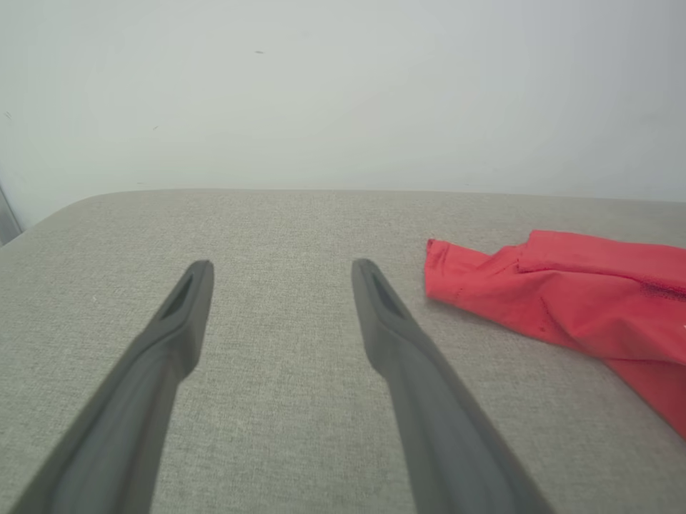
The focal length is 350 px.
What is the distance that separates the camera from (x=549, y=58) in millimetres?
566

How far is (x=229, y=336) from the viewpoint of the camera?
24.0cm

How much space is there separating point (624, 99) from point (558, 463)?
65.2 cm

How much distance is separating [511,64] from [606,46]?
0.142 m

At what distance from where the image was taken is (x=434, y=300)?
0.917 feet

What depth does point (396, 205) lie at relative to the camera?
16.88 inches

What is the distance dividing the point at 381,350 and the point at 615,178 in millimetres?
787

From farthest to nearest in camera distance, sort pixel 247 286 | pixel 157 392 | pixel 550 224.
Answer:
1. pixel 550 224
2. pixel 247 286
3. pixel 157 392

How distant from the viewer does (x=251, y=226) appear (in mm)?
370

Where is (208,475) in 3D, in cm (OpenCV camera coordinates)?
(-6.9, 11.3, 17.3)

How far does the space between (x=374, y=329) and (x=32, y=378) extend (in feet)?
0.835

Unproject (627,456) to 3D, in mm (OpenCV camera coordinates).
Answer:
(148, 105, 196)

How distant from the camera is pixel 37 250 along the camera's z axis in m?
0.331

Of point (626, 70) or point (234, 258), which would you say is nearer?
point (234, 258)

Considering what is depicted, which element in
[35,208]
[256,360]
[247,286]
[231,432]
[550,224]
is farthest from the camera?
[35,208]

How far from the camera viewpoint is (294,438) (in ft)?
0.623

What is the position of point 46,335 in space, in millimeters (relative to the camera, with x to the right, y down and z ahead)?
(-224, 61, 233)

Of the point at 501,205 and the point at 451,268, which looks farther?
the point at 501,205

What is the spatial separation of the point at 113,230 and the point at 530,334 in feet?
1.350

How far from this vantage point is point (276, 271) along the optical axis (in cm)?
30.2

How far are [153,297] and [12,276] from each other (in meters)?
0.171

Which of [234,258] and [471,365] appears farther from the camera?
[234,258]

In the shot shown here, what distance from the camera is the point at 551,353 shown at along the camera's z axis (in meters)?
0.246
